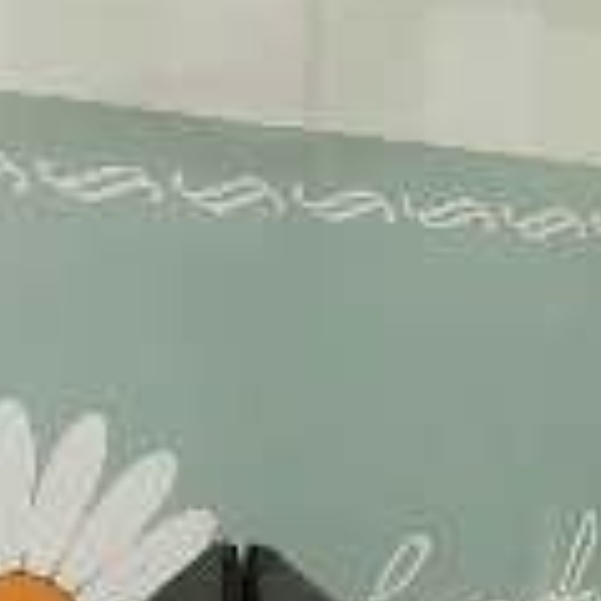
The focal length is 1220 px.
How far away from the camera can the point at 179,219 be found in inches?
11.92

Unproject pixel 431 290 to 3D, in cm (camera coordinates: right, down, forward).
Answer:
(3.6, -0.3, 34.1)

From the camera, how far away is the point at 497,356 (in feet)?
1.155

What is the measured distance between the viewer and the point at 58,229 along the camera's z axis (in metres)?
0.287

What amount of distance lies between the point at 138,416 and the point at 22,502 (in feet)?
0.116

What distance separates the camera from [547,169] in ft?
1.184

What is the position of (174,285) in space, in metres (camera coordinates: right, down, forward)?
(-0.031, -0.004, 0.302)

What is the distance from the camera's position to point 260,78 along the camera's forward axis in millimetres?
314

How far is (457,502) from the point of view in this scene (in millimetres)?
345

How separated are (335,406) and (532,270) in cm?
7.7

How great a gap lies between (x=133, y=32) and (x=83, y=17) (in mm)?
13

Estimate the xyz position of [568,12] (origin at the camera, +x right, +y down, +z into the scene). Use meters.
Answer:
(0.078, -0.084, 0.364)

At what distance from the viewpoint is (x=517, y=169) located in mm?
355

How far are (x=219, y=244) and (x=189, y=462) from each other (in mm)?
55

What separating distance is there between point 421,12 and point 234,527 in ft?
0.486

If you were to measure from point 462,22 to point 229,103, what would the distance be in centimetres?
7.7

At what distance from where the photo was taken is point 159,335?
0.300m

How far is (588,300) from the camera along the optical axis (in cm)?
36.9
